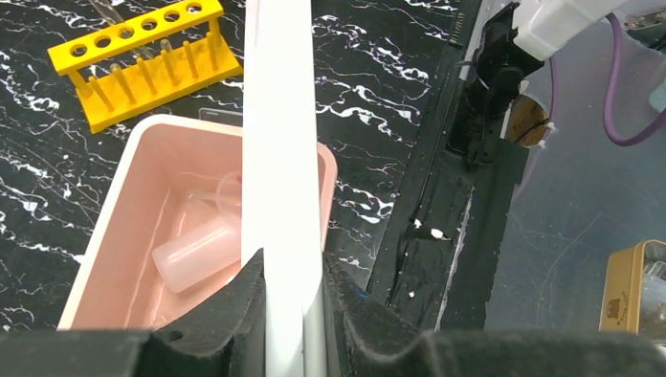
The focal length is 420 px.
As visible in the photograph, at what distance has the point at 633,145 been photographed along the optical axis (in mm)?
655

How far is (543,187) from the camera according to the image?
0.609 metres

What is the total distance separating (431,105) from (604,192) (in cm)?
27.5

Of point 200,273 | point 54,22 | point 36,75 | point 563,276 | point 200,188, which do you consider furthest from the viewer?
point 54,22

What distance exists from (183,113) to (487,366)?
24.36 inches

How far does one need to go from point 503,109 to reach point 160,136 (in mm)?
463

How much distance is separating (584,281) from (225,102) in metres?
0.550

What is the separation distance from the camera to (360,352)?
6.6 centimetres

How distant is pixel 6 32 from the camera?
618mm

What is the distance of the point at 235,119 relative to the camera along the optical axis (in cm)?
59.7

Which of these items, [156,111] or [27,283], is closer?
[27,283]

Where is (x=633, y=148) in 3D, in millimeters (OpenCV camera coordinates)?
(451, -59, 654)

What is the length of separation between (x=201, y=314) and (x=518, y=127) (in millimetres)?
657

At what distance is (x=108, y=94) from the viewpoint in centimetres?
57.2

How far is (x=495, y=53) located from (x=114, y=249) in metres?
0.493

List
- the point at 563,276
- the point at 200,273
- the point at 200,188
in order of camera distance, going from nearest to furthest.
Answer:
the point at 200,273, the point at 200,188, the point at 563,276

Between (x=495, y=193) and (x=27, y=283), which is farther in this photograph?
(x=495, y=193)

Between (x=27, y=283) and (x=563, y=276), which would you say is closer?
(x=27, y=283)

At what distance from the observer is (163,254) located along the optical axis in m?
0.453

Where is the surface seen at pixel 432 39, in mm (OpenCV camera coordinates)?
(162, -243, 701)

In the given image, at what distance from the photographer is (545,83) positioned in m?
0.686

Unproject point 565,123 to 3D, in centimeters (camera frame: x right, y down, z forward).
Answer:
(35.2, -9.8, 65.9)

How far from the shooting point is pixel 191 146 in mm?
447
